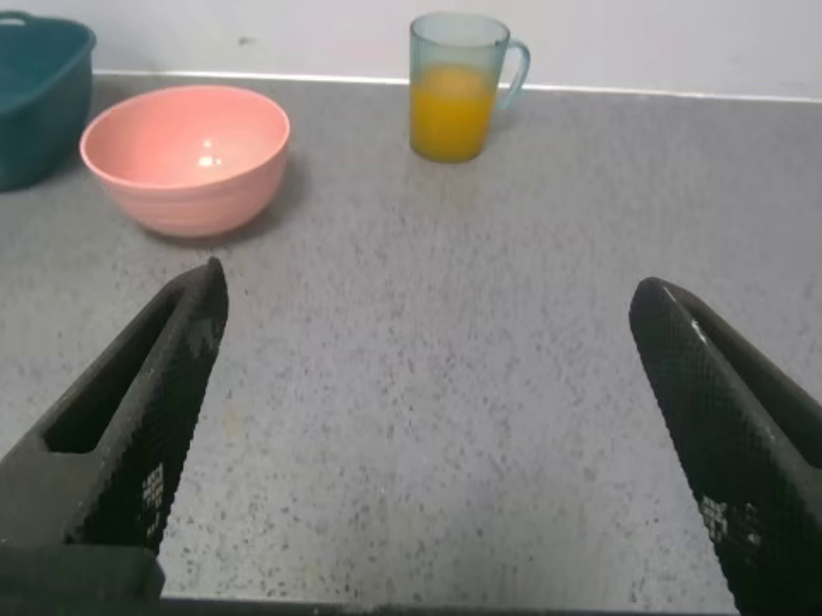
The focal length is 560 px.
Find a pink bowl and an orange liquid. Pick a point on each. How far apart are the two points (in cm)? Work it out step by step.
Pink bowl: pixel (185, 146), depth ~ 46.7 cm
Orange liquid: pixel (456, 86), depth ~ 46.4 cm
Offset in the image plane ~ 23.3 cm
Depth offset = 46.7 - 46.4 = 0.3 cm
Distance = sqrt(offset in the image plane**2 + depth offset**2) = sqrt(23.3**2 + 0.3**2) = 23.3 cm
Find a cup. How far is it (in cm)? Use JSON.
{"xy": [447, 118], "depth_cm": 48.6}
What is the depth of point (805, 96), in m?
0.64
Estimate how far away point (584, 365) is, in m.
0.35
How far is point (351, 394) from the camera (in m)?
0.34
